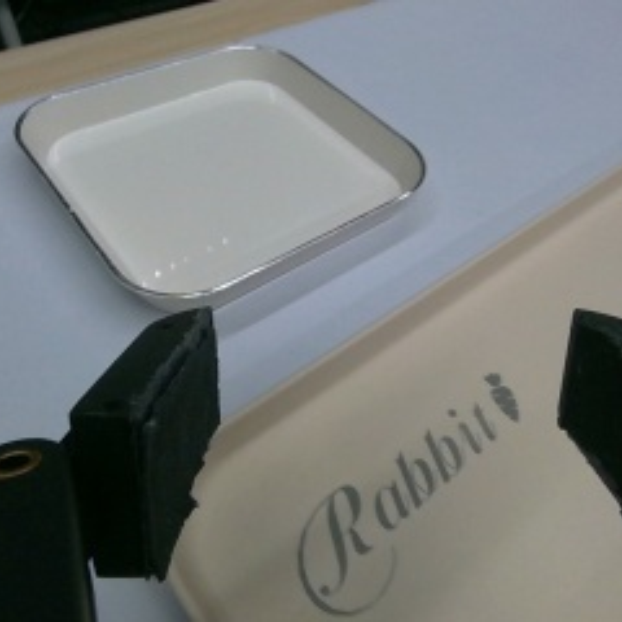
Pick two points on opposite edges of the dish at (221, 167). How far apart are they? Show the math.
True size: about 15.1 cm
Edges: (85, 230), (339, 89)
Size in the image = sqrt((339 - 85)^2 + (230 - 89)^2) = 291 px
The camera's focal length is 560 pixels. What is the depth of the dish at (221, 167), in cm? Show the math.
Depth = focal length * true size / size in the image = 560 * 15.1 / 291 = 29.1 cm
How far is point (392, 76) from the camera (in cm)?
35.6
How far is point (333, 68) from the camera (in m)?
0.355
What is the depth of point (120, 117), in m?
0.301
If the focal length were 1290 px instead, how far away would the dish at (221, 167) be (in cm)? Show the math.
Depth = focal length * true size / size in the image = 1290 * 15.1 / 291 = 66.9 cm
